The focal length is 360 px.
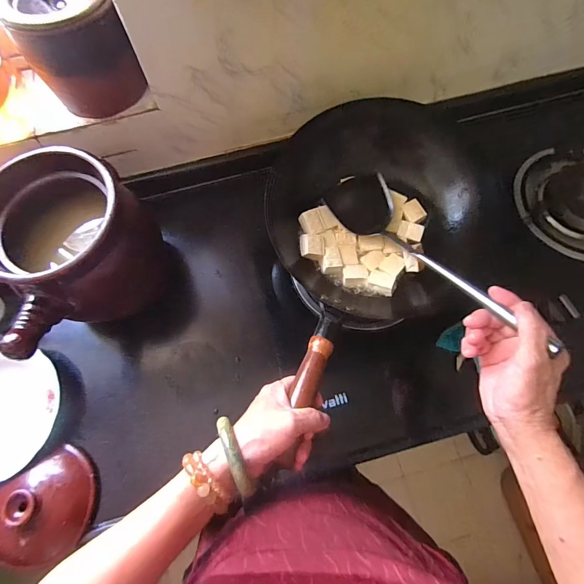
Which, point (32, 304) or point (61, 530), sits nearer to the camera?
point (32, 304)

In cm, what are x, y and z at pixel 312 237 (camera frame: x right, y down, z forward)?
(3.0, -8.7, 55.0)

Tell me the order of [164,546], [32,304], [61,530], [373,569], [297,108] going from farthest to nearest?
[297,108], [61,530], [32,304], [164,546], [373,569]

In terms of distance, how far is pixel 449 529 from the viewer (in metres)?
1.268

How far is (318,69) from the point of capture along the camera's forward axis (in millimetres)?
535

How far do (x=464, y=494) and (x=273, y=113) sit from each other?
4.341 feet

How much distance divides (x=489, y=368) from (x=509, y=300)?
0.081m

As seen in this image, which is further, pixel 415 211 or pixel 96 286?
pixel 96 286

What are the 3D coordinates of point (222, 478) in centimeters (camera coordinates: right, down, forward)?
(-6.8, 17.8, 35.1)

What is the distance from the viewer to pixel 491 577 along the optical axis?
47.08 inches

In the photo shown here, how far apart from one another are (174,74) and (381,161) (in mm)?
332

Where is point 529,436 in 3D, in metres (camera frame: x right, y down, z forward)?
(0.219, 0.133, 0.354)

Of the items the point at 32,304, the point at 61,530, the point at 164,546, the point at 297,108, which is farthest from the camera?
the point at 297,108

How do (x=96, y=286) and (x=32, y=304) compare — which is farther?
(x=96, y=286)

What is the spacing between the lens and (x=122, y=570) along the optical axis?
305 mm

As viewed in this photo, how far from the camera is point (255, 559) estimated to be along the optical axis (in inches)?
11.40

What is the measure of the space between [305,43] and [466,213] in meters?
0.341

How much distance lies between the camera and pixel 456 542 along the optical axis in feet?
4.128

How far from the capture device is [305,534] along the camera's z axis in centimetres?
30.9

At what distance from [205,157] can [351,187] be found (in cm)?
28.1

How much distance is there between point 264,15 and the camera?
0.441m

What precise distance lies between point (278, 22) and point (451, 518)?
148.1cm

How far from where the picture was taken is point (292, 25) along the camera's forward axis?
0.460 metres
